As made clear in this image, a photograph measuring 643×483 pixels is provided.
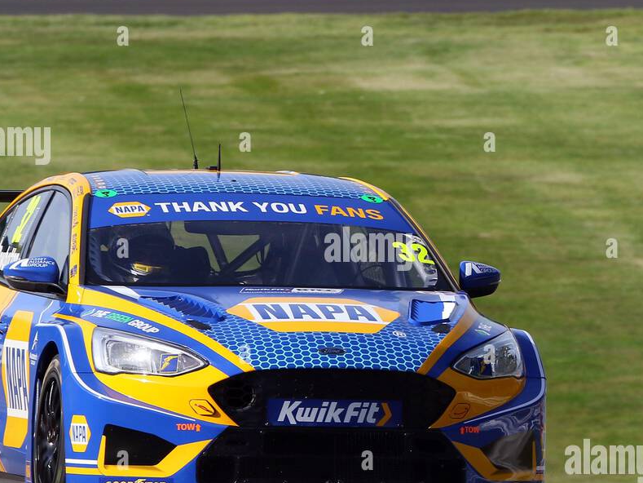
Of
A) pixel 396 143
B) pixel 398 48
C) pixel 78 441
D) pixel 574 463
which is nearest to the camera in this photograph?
pixel 78 441

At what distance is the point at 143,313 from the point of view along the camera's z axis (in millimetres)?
8531

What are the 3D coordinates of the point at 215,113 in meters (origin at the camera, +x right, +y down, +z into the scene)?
(-1.29, -1.55, 24.45)

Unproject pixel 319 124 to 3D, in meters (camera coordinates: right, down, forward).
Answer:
(-0.03, -1.40, 24.09)

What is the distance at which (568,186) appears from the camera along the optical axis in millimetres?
22040

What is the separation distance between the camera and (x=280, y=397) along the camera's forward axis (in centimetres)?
827

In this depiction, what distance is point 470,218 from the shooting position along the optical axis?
20.7m

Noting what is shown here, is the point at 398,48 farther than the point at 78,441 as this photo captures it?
Yes

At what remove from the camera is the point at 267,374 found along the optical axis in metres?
8.24

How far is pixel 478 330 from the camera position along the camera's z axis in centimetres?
885

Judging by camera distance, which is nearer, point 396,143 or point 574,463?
point 574,463

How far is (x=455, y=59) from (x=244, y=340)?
19834mm

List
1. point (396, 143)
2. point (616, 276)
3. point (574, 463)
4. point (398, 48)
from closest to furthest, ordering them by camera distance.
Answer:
point (574, 463)
point (616, 276)
point (396, 143)
point (398, 48)

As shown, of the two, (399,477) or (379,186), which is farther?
(379,186)

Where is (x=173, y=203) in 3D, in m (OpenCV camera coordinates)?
(-0.70, -0.18, 9.49)

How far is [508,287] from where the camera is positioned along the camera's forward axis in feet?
61.3

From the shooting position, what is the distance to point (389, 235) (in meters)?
9.64

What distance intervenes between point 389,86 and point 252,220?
17.1 meters

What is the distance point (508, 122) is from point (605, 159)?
1970mm

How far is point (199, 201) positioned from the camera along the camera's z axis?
9.52 m

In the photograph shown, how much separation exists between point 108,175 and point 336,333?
2.04 meters

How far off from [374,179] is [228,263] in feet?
39.9

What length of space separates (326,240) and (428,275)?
515mm
